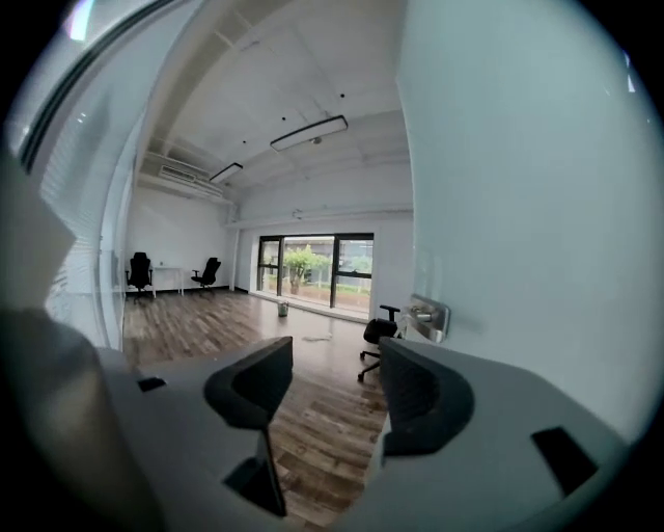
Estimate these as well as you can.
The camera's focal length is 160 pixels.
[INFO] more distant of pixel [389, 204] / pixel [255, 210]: pixel [255, 210]
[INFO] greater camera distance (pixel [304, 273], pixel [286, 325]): pixel [304, 273]
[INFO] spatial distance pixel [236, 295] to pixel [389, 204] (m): 4.67
